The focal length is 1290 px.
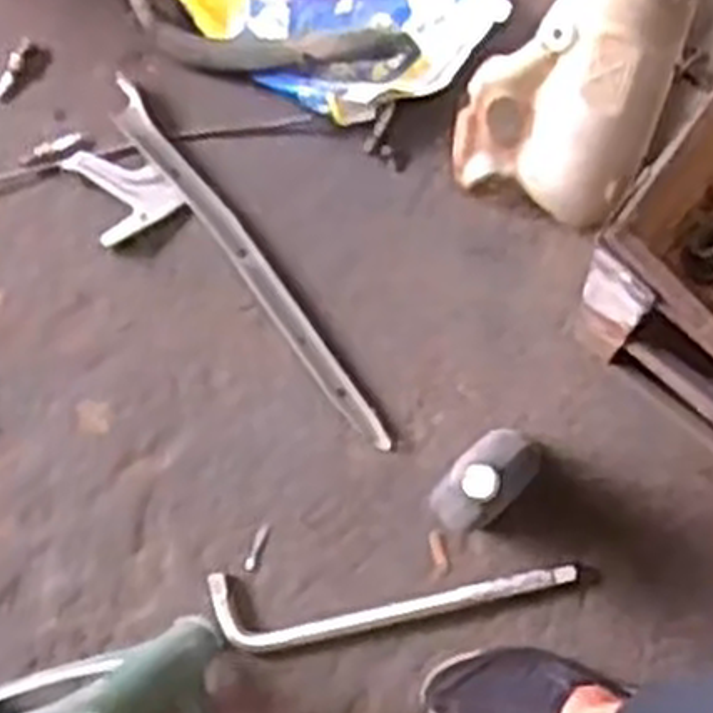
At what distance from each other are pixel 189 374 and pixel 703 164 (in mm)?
884

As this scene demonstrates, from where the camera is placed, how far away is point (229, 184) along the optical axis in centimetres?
143.4

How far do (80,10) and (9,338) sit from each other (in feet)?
1.167

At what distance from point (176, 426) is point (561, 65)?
55.8 centimetres

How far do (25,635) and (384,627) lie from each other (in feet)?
1.306

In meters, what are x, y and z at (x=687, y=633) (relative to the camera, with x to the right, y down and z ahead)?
(0.354, 0.296, 1.340)

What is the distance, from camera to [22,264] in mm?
1477

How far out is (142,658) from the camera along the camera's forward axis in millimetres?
1284

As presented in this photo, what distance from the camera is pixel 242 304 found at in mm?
1435

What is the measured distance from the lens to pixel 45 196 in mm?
1470

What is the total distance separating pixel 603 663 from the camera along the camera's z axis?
135.1 cm

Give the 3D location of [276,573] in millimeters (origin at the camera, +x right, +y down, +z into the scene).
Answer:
(-87, 236, 1413)

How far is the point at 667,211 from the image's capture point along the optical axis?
0.652m

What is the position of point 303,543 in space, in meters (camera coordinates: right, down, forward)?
(-0.058, 0.204, 1.413)

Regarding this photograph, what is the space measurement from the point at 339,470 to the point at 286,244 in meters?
0.248

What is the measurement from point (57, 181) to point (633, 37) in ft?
2.058

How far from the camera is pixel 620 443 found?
136.7cm

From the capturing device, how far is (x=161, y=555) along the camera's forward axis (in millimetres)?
1434
